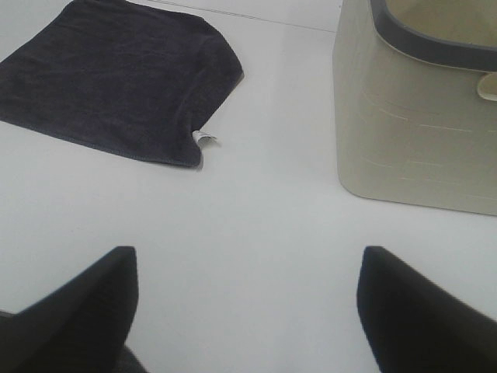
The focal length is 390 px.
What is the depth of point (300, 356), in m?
0.338
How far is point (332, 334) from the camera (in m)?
0.352
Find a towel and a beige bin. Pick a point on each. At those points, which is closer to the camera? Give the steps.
Towel: pixel (116, 77), depth ~ 55.7 cm
Beige bin: pixel (416, 124), depth ~ 35.1 cm
Depths: 35.1 < 55.7
Closer: beige bin
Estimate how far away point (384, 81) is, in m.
0.334
